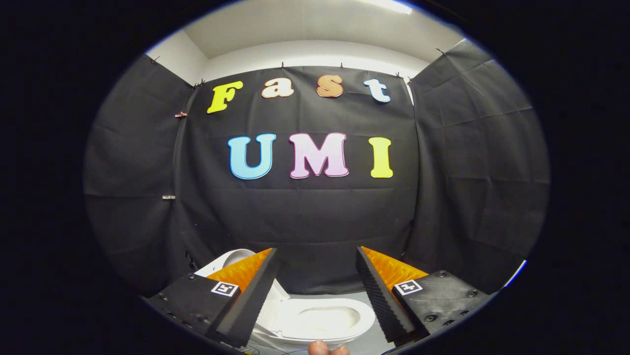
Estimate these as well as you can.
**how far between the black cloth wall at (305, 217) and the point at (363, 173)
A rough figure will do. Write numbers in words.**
four hundred seventy-five millimetres

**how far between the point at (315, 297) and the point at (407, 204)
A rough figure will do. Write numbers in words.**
one thousand fifty-seven millimetres

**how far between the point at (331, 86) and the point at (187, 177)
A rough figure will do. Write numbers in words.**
one thousand three hundred thirty-seven millimetres

